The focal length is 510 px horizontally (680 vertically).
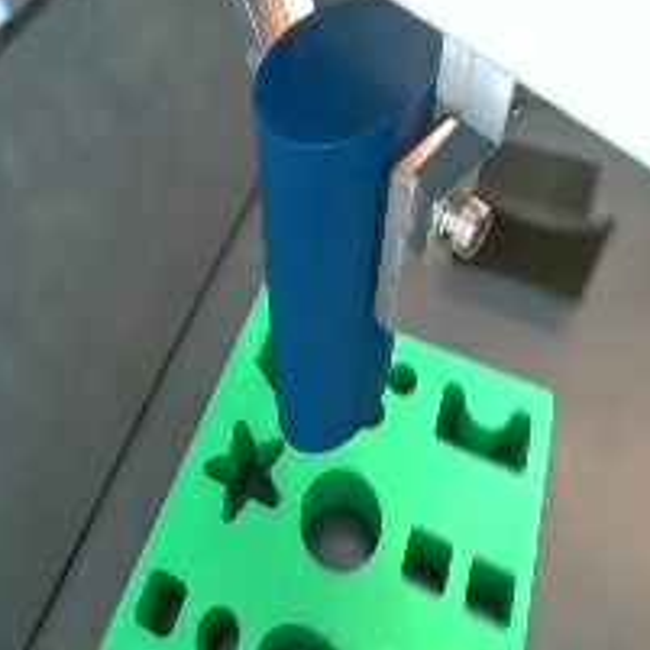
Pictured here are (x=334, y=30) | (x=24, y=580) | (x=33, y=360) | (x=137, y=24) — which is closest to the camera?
(x=334, y=30)

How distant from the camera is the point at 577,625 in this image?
1.105 feet

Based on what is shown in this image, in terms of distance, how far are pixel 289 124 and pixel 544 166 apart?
0.456 metres

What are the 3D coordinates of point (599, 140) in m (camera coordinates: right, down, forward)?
(0.302, -0.151, 0.563)

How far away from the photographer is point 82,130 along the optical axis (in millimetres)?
411

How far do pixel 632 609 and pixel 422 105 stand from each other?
0.341 metres

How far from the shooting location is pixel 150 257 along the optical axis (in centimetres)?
43.8

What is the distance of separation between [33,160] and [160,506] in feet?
0.722

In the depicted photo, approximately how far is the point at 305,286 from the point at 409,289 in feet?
0.094

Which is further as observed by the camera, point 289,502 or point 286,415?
point 289,502

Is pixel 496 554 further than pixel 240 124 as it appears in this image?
No

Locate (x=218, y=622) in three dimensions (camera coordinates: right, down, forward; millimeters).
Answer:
(-68, 141, 313)

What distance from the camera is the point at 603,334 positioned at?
17.51 inches

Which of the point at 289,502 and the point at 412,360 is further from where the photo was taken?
the point at 412,360

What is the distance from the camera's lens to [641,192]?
524 millimetres

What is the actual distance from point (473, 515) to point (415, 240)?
0.235 metres

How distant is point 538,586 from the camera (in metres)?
0.349

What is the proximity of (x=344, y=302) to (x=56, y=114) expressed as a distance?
1.164 feet

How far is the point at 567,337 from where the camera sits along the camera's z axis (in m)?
0.445

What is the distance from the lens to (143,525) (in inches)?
14.74

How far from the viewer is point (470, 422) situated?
0.359 metres

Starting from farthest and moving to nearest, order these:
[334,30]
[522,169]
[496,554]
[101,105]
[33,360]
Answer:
[522,169], [101,105], [33,360], [496,554], [334,30]

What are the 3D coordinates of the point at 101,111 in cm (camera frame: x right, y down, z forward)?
(-18.8, -13.5, 42.5)
